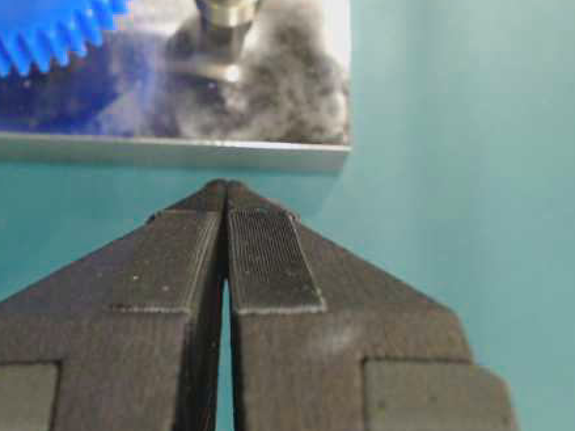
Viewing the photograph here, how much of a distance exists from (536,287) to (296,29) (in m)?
0.12

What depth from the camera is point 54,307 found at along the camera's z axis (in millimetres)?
87

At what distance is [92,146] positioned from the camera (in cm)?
27.9

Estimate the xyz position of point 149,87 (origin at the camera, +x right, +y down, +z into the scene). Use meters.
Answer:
(-0.047, -0.044, 0.282)

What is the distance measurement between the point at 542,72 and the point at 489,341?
4.16 inches

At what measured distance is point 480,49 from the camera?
1.047ft

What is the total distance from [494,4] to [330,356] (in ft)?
0.90

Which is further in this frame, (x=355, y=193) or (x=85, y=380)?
(x=355, y=193)

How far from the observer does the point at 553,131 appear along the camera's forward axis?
0.31 m

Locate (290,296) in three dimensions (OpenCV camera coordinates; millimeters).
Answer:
(0, 9, 91)

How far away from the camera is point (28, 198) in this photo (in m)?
0.29

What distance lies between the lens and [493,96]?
1.029 ft

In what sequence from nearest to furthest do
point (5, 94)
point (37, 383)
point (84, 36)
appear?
point (37, 383), point (84, 36), point (5, 94)

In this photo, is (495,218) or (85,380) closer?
(85,380)

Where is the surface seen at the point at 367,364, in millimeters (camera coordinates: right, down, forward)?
(8, 14, 80)

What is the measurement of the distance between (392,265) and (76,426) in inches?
8.80

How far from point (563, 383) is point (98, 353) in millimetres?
235

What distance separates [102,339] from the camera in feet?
0.27

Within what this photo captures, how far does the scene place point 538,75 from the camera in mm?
318

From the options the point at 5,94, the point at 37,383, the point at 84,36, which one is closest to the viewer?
the point at 37,383

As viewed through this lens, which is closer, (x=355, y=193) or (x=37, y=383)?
(x=37, y=383)

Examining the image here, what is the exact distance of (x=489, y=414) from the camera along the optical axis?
76 mm

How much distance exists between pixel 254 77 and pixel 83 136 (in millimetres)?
62
